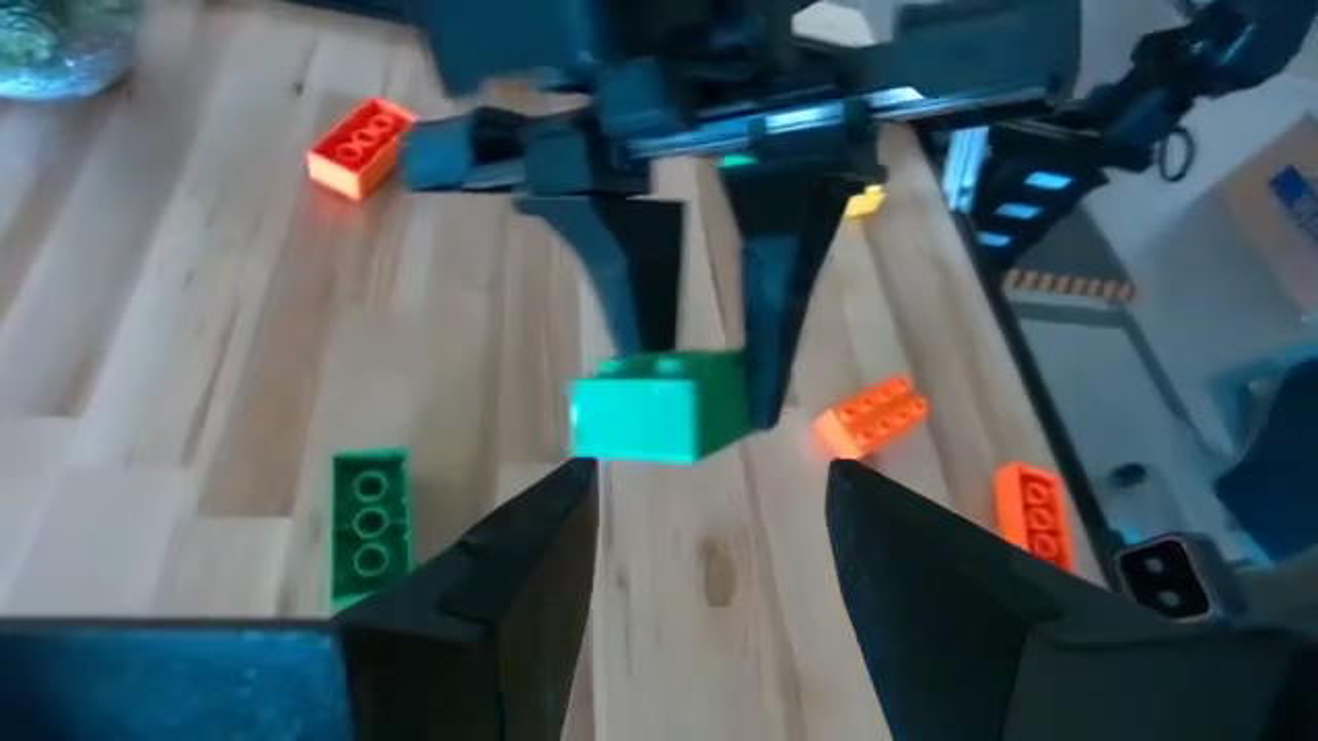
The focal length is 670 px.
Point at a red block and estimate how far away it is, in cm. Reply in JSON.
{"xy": [363, 143], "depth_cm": 39.8}
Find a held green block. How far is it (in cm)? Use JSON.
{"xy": [657, 404], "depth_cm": 17.7}
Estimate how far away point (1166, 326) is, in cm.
213.7
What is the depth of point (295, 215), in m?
0.381
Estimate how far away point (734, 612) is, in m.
0.330
